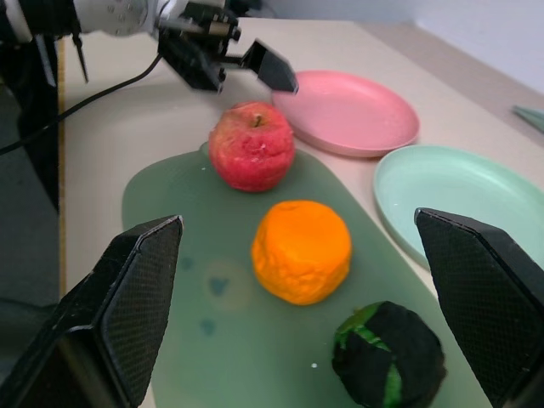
To move the view from the dark green-black ball over to the orange fruit at [301, 248], should the frame pan left or right?
A) right
B) left
B
For a viewer looking at a mirror reflection of this photo, which item sits on the left-hand side, the dark green-black ball or the orange fruit at [301, 248]?
A) the dark green-black ball
B) the orange fruit
A
Suppose the image is a map with north at the bottom. Is the dark green-black ball north of the orange fruit at [301, 248]?
A) no
B) yes
B
